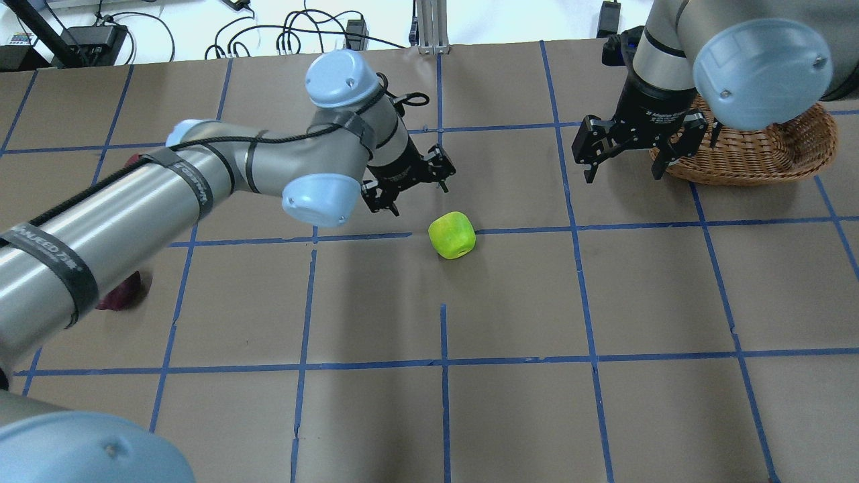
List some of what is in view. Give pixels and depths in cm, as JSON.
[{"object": "aluminium frame post", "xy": [433, 35], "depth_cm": 102.1}]
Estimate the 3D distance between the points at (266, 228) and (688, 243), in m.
0.79
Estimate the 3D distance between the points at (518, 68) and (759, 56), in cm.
77.0
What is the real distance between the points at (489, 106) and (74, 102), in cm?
95.6
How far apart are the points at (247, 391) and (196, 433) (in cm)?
10.1
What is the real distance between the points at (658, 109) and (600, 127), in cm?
7.3
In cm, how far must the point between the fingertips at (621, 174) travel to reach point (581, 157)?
8.7
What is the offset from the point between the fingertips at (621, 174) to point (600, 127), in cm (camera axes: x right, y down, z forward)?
-5.9, -4.5, -8.3
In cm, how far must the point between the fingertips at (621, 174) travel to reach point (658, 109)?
15.4
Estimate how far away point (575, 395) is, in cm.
75.3
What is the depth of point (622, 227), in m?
0.87
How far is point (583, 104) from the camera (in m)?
0.99
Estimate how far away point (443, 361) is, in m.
0.79
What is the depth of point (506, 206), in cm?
90.1
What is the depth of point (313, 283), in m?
0.86
